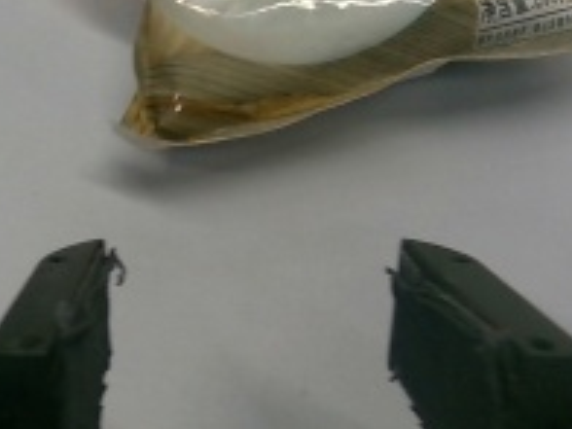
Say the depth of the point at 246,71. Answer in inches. approximately 6.6 inches
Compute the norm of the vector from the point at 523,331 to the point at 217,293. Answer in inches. approximately 3.7 inches
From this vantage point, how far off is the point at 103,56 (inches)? approximately 8.0 inches
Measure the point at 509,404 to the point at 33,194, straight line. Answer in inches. approximately 5.5 inches
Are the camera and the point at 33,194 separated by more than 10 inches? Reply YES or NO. NO
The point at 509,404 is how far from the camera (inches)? approximately 2.8 inches
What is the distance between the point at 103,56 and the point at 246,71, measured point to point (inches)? approximately 2.5 inches
